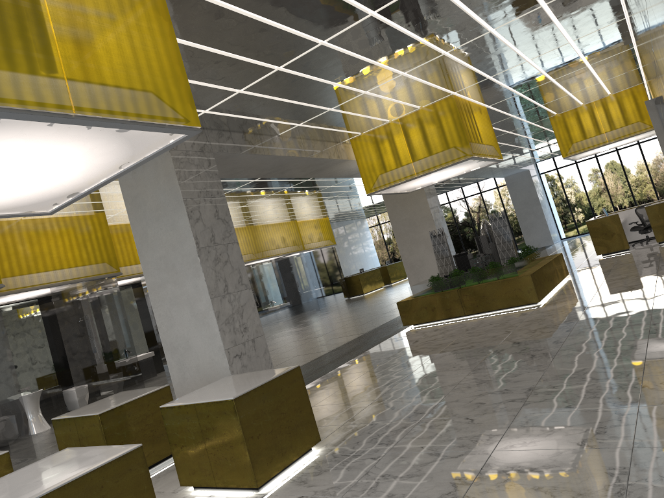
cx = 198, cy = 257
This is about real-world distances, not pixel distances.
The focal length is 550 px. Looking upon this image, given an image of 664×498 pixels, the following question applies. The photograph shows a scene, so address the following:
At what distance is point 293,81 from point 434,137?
21.4 feet

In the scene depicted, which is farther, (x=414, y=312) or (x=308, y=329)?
(x=308, y=329)

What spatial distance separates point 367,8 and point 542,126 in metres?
20.1

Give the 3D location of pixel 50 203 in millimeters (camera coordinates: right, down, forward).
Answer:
(-1991, -733, 7490)

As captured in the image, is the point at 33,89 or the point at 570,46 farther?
the point at 570,46

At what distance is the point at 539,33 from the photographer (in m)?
11.6

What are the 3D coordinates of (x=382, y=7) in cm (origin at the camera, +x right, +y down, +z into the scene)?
(283, -380, 842)

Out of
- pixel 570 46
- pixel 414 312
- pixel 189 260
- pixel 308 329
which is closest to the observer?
pixel 189 260

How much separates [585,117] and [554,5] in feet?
47.0

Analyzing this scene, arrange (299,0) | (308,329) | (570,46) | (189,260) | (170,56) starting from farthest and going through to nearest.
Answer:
(308,329) > (570,46) > (189,260) > (299,0) > (170,56)

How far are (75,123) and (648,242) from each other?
25.9 meters

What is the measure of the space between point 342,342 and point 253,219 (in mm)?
12456

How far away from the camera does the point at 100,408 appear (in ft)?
28.2

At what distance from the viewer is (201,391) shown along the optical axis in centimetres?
759

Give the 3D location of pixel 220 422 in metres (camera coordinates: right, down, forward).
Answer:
(0.26, 1.97, 6.62)

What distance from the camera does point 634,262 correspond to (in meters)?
17.6

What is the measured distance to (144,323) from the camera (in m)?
23.5

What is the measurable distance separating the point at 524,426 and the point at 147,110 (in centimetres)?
545

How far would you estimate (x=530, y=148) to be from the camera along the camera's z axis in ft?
101

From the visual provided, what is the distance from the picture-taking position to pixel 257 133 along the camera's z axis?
43.5 ft

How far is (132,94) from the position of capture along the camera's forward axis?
5420 mm

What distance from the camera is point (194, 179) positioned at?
36.5 ft

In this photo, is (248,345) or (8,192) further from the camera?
(248,345)
